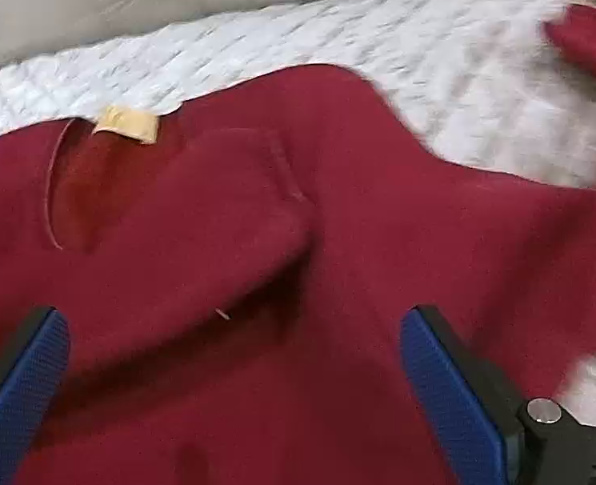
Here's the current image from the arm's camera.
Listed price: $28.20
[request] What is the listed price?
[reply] $28.20
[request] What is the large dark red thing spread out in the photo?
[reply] It is a piece of clothing that looks like a sweatshirt or similar top.
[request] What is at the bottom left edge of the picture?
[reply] A blue gripper finger
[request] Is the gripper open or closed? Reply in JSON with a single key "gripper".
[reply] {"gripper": "open"}
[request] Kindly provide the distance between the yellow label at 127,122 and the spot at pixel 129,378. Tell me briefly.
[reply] About 15 cm, straight-line.
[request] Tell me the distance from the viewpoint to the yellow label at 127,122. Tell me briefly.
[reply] Around 26 cm.
